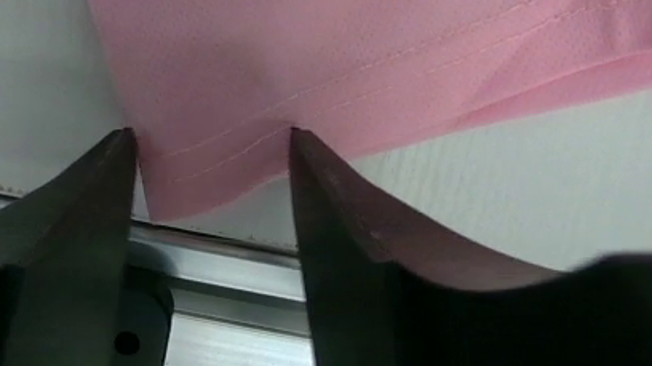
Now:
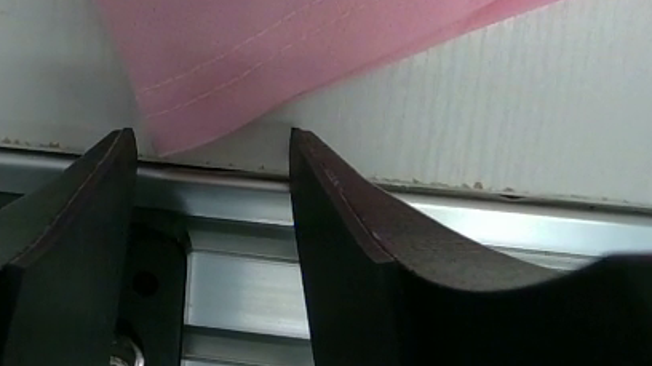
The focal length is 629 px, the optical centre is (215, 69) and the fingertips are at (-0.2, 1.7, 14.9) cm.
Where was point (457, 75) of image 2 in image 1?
[444, 169]
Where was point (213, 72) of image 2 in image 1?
[217, 144]
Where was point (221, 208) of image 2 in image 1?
[205, 273]
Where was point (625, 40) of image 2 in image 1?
[601, 154]
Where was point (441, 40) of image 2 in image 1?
[433, 136]
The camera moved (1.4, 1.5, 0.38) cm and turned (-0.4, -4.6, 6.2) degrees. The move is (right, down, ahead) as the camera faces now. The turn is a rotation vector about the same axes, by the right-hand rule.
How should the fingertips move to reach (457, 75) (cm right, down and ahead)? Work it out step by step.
In image 1: (444, 169)
Lens distortion: small
With the camera's turn undone = (444, 169) rotated by (0.4, 4.6, -6.2) degrees = (512, 139)
Disparity in y = 139 - 75 = 64 px
Pixels from centre = 139 - 69 = 70 px
Depth = (focal length * move down - pixels from centre * move ahead) / disparity = (629 * 1.5 - 70 * 0.38) / 64 = (943.5 - 26.6) / 64 = 916.9 / 64 = 14.3 cm
Right of the camera = (x - centre x) * depth / focal length = (457 - 215) * 14.3 / 629 = 5.5 cm
Down from the camera = (y - centre y) * depth / focal length = (75 - 69) * 14.3 / 629 = 0.1 cm
Offset = (right, down, depth) - fingertips = (5.5, 0.1, 14.3) - (-0.2, 1.7, 14.9) = (5.7, -1.6, -0.6) cm
If I closed now, would that point be between the fingertips? no
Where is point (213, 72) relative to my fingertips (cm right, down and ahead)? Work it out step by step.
In image 1: (217, 144)
Lens distortion: small
With the camera's turn undone = (217, 144) rotated by (0.4, 4.6, -6.2) degrees = (275, 136)
Disparity in y = 136 - 72 = 64 px
Pixels from centre = 136 - 69 = 67 px
Depth = (focal length * move down - pixels from centre * move ahead) / disparity = (629 * 1.5 - 67 * 0.38) / 64 = (943.5 - 25.46) / 64 = 918.04 / 64 = 14.3 cm
Right of the camera = (x - centre x) * depth / focal length = (213 - 215) * 14.3 / 629 = 0.0 cm
Down from the camera = (y - centre y) * depth / focal length = (72 - 69) * 14.3 / 629 = 0.1 cm
Offset = (right, down, depth) - fingertips = (0.0, 0.1, 14.3) - (-0.2, 1.7, 14.9) = (0.2, -1.6, -0.6) cm
If I closed now, would that point be between the fingertips? maybe
